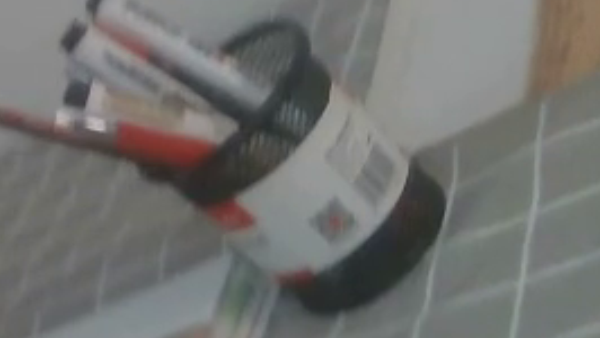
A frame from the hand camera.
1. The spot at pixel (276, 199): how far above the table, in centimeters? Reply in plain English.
Its height is 6.3 centimetres.
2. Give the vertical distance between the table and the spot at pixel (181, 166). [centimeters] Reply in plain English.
Its height is 9.5 centimetres.
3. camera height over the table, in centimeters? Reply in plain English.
It's 28.7 centimetres up.
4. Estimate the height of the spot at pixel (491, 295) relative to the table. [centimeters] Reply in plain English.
Its height is 0.0 centimetres.
